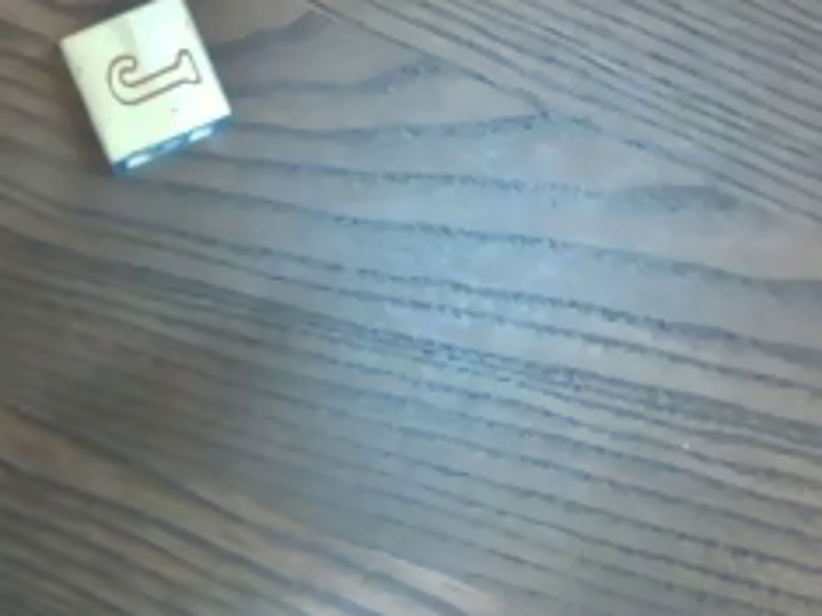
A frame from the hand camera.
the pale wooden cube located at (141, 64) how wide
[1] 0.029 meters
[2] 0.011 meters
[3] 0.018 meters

1

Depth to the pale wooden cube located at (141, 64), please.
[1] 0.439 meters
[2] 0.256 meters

2

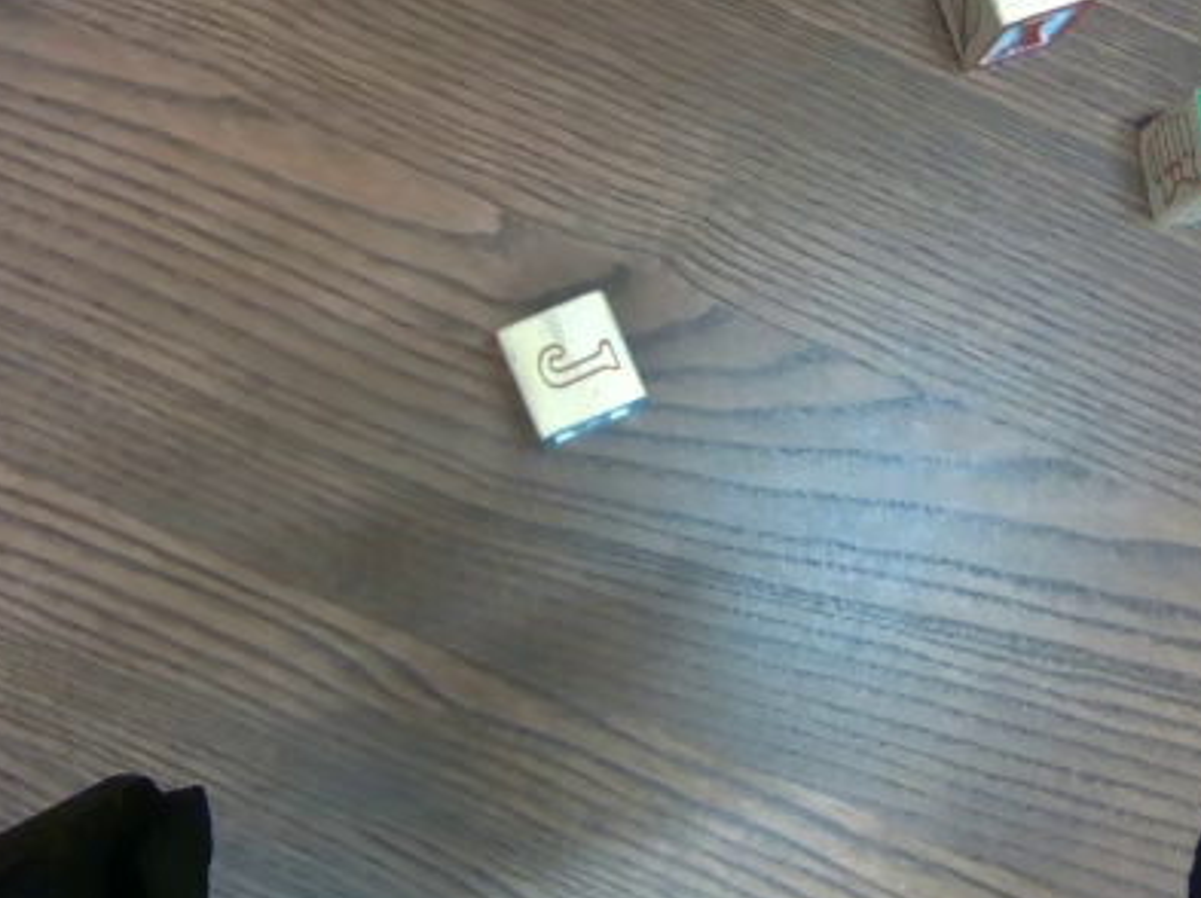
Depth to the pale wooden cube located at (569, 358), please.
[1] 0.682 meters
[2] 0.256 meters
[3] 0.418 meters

2

